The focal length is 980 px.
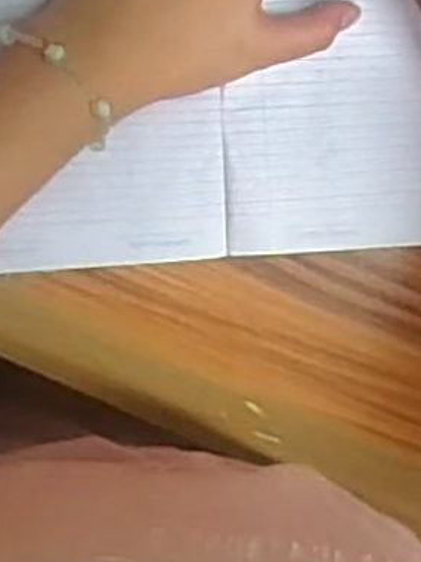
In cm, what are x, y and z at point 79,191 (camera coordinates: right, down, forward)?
(-5.5, -3.8, 41.2)

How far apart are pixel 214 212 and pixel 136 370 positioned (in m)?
0.08

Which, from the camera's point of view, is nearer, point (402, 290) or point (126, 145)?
point (126, 145)

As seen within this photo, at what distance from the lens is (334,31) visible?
0.41 m

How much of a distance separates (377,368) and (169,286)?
10.4 cm

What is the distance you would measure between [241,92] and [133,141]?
0.05 m

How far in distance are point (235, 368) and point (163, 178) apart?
0.09m

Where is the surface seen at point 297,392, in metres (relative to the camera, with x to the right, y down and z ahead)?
(0.039, 0.050, 0.452)

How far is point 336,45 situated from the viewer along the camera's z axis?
1.374ft

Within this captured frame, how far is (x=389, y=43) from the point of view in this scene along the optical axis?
420 mm

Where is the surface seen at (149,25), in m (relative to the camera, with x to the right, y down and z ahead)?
(-0.023, -0.097, 0.365)

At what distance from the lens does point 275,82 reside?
418 millimetres

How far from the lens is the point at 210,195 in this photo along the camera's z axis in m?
0.42

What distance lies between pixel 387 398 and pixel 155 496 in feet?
0.67

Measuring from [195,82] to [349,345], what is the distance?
0.15 m

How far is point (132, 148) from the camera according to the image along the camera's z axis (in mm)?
411

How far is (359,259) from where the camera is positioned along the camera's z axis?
444 millimetres

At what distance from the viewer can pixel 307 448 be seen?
17.98 inches

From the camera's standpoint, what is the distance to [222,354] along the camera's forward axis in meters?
0.45
